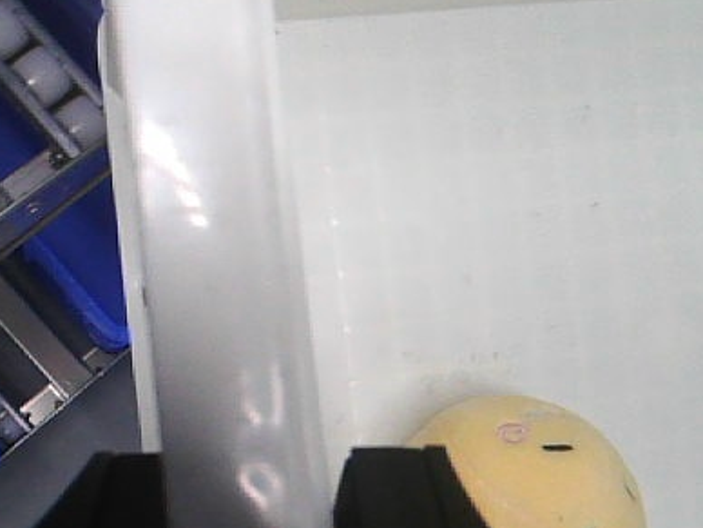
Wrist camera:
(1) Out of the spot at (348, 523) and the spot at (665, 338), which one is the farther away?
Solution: That would be the spot at (665, 338).
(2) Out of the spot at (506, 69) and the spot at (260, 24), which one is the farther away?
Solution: That would be the spot at (506, 69).
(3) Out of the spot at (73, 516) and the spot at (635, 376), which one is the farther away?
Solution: That would be the spot at (635, 376).
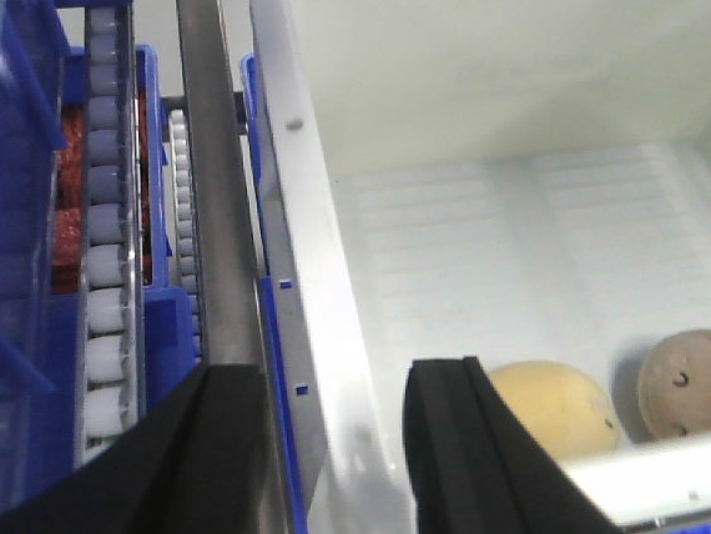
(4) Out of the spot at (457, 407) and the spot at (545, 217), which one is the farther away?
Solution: That would be the spot at (545, 217).
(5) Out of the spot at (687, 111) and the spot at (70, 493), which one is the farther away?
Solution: That would be the spot at (687, 111).
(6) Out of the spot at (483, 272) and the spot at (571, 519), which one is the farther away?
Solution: That would be the spot at (483, 272).
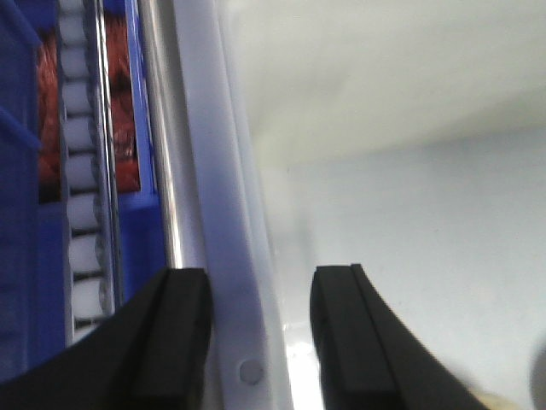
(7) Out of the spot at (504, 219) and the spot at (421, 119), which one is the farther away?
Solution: That would be the spot at (504, 219).
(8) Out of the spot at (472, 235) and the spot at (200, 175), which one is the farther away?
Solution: That would be the spot at (472, 235).
